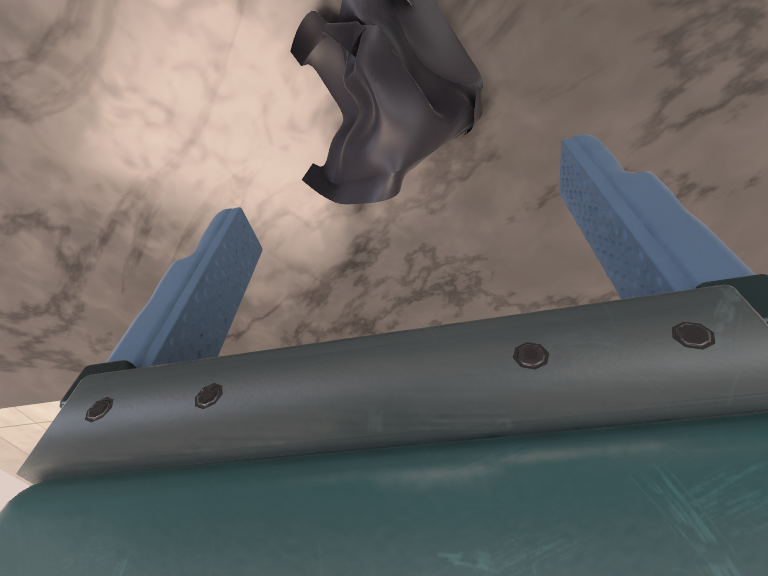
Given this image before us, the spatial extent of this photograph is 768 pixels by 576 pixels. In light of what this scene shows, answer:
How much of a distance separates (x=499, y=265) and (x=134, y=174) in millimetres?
317

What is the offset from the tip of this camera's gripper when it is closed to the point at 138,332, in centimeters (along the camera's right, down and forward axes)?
(-6.7, 4.3, -4.2)

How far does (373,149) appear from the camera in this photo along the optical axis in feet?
0.802

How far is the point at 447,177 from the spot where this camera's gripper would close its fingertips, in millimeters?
193

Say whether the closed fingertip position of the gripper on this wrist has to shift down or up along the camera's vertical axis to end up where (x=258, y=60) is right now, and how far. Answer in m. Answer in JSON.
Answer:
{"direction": "up", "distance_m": 0.119}

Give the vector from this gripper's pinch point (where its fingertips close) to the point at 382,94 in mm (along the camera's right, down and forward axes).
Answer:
(-5, -74, 79)

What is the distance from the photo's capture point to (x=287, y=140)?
313mm

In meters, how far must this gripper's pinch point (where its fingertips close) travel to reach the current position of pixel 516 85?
0.191

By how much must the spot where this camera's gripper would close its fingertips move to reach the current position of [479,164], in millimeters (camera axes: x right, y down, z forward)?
(69, -63, 172)

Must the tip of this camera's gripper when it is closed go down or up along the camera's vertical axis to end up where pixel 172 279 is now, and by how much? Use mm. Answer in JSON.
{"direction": "down", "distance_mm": 29}

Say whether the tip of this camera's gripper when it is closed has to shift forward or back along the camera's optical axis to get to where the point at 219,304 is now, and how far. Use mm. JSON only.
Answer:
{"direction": "back", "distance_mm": 20}

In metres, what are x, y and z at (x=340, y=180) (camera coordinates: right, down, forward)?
(-0.029, -0.072, 0.280)

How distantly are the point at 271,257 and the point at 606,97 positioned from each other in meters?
0.293

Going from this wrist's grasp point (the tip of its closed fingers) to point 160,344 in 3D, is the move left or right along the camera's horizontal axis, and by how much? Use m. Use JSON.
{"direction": "left", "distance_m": 0.059}

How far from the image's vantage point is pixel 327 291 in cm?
41.2

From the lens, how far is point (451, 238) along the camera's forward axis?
14.44 inches

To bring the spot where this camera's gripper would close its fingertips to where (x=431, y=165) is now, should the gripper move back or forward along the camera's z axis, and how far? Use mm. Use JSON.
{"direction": "forward", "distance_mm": 174}

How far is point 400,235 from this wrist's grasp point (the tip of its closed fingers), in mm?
218

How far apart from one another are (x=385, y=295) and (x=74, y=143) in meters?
0.281

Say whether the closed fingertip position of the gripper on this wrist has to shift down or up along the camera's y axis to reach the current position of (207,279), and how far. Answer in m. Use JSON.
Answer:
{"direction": "down", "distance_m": 0.029}
